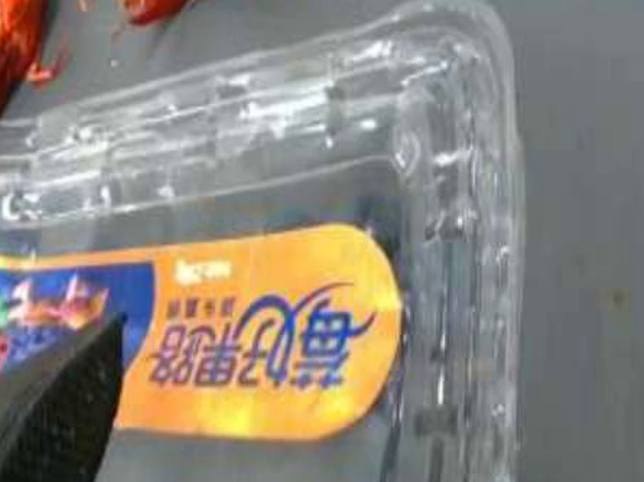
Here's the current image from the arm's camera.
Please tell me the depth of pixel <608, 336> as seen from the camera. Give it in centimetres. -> About 15.1 cm
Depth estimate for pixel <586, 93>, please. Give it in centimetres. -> About 18.6 cm
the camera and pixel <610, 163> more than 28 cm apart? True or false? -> False
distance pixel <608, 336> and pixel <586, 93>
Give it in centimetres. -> About 5.8 cm
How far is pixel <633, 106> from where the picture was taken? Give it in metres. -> About 0.178 m
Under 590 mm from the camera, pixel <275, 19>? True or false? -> True
